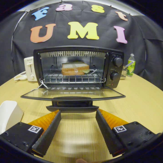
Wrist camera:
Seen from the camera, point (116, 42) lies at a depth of 66.8 centimetres.
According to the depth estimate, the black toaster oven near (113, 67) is 25.1 centimetres from the camera.
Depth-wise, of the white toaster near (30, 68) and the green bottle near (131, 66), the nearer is the white toaster.
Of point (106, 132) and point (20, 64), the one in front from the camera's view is point (106, 132).
